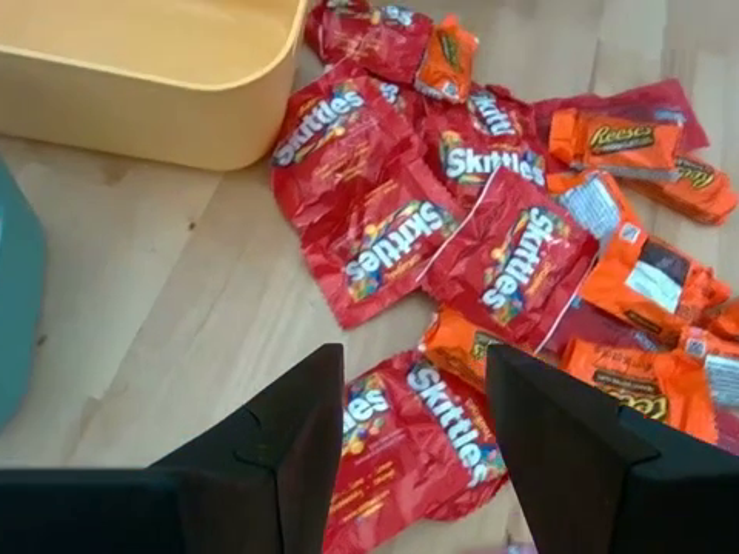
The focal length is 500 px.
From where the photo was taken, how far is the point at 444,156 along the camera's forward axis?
264 mm

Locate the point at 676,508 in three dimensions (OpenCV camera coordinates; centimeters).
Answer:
(3.1, 2.3, 4.9)

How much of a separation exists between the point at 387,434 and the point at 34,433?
0.150 m

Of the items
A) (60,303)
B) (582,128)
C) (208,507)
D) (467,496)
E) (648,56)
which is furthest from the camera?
(648,56)

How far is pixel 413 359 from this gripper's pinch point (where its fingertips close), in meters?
0.130

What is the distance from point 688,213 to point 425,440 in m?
0.215

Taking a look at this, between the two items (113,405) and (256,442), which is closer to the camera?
(256,442)

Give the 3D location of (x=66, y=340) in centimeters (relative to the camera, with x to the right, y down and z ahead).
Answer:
(-13.8, 2.9, 22.8)

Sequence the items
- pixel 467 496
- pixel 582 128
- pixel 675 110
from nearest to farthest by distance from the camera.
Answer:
pixel 467 496 < pixel 582 128 < pixel 675 110

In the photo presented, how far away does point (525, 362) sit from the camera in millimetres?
93

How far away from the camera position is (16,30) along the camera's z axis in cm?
28.6

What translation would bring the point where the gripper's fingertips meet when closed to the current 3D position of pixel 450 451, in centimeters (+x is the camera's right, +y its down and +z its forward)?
(2.3, 5.5, 10.4)

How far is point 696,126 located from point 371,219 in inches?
9.04

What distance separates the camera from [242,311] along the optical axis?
24.2 cm

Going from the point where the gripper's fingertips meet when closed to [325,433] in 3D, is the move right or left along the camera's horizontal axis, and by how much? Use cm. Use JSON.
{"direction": "left", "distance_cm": 1.9}

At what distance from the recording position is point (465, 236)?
0.247 m

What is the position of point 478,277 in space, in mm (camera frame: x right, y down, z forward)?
(53, 0, 242)

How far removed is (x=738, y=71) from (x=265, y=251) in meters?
0.359

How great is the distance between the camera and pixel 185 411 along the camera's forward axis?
0.727ft

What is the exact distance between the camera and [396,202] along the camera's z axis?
0.254m

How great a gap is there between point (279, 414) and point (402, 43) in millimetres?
282

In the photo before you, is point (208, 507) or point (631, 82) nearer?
point (208, 507)

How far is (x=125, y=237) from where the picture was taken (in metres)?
0.250

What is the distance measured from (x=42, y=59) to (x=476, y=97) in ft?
0.712

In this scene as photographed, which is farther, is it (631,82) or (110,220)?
(631,82)

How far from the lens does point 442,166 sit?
0.868 ft

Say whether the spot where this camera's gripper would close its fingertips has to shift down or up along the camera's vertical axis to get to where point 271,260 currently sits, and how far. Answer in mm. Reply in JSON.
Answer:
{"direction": "up", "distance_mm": 28}
